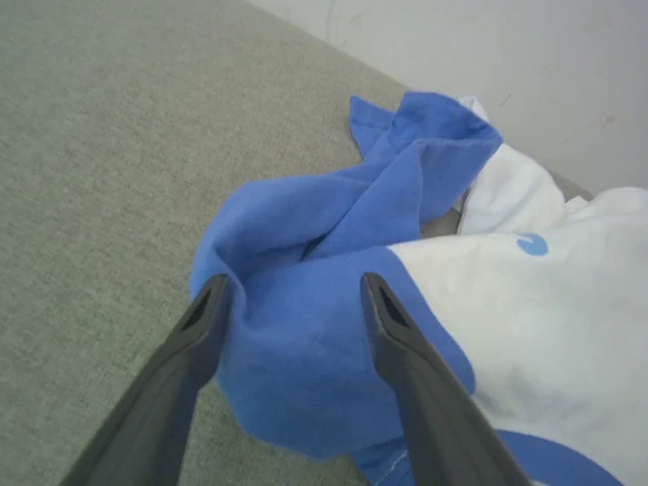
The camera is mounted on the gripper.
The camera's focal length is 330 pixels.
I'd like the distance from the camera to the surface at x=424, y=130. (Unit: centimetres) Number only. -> 22.2
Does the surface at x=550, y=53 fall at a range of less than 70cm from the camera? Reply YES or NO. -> YES
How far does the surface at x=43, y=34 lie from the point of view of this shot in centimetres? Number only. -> 19.1
